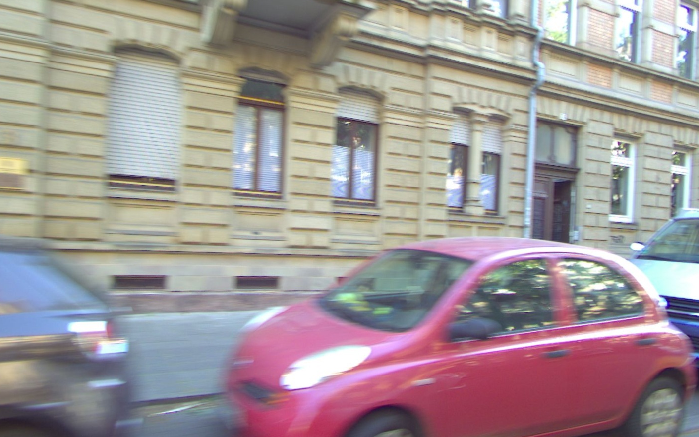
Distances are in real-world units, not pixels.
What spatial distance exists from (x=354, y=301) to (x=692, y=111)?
14346 mm

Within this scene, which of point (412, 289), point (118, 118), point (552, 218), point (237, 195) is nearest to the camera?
point (412, 289)

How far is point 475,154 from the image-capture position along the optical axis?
10425mm

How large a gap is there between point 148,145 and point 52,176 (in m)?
1.45

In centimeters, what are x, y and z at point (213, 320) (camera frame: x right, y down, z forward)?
(-202, 145, 706)

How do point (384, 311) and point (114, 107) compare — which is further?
point (114, 107)

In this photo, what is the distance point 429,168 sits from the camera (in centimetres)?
975

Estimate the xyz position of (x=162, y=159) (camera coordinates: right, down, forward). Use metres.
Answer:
(-2.98, -0.90, 7.57)

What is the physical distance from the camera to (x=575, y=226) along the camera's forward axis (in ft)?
39.7

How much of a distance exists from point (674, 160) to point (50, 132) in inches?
602

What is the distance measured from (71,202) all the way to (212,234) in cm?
211

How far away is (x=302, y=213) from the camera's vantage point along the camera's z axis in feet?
28.0

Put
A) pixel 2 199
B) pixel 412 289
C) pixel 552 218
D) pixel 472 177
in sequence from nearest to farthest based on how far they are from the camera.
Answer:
pixel 412 289
pixel 2 199
pixel 472 177
pixel 552 218

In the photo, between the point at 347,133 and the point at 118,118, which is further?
the point at 347,133

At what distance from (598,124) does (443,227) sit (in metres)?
5.29

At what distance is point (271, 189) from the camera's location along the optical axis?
8.60 m

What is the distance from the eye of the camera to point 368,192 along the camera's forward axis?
968 centimetres

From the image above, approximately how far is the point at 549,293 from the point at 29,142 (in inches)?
259

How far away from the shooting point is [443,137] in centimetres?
987

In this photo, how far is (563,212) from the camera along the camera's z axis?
40.7ft

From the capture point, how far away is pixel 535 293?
372 centimetres

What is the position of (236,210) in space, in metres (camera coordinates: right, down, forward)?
(-1.90, -0.14, 8.06)

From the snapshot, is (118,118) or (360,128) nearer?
(118,118)
